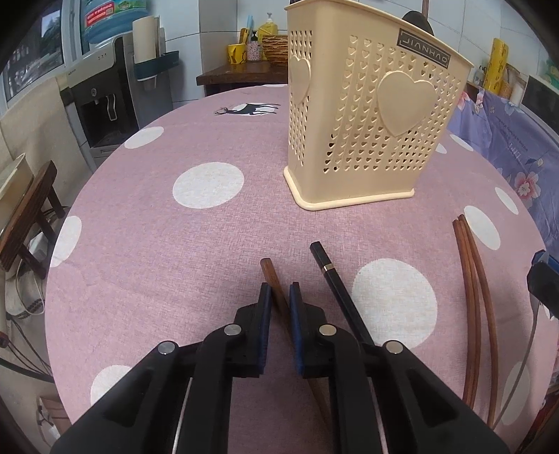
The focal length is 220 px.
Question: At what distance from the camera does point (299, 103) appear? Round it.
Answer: I'd estimate 13 centimeters.

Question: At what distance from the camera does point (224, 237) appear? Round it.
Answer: I'd estimate 15 centimeters.

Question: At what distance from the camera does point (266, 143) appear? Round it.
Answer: I'd estimate 24 centimeters.

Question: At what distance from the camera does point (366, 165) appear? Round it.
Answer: I'd estimate 15 centimeters.

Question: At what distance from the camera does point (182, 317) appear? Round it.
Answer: I'd estimate 11 centimeters.

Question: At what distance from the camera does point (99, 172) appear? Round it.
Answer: I'd estimate 22 centimeters.

